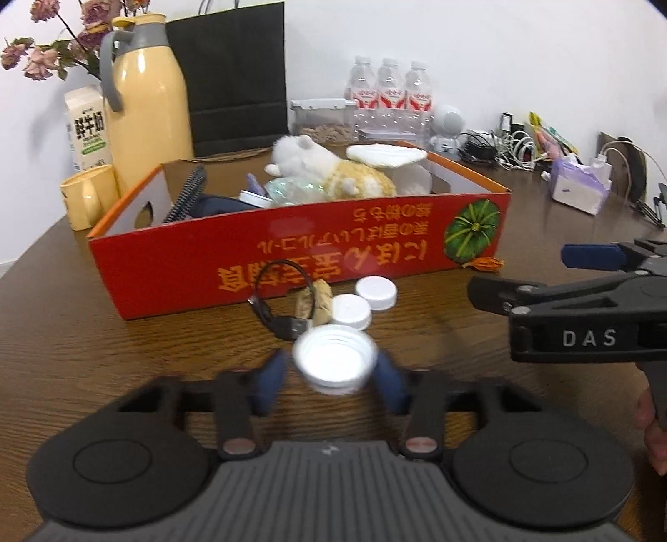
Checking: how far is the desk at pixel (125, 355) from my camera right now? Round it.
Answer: 17 cm
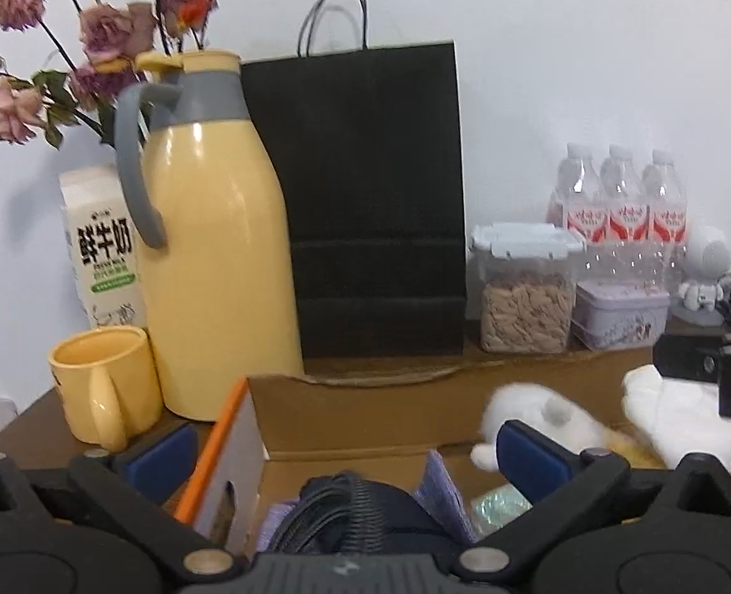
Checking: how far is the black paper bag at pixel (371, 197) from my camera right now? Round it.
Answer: 47 cm
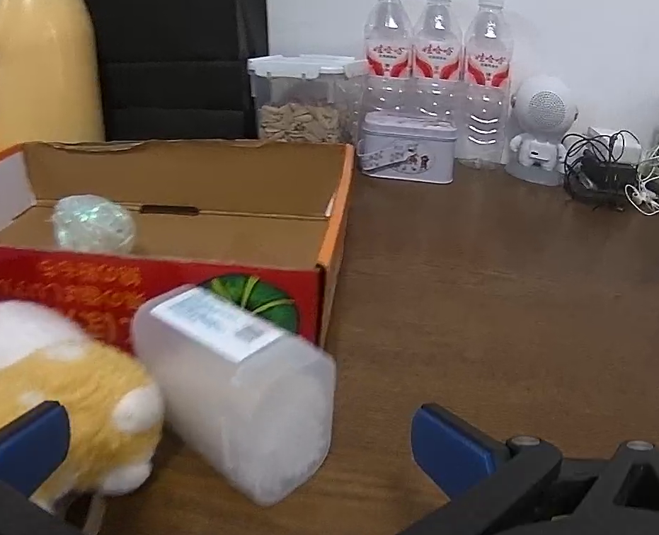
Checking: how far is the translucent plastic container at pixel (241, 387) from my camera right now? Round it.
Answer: 18 cm
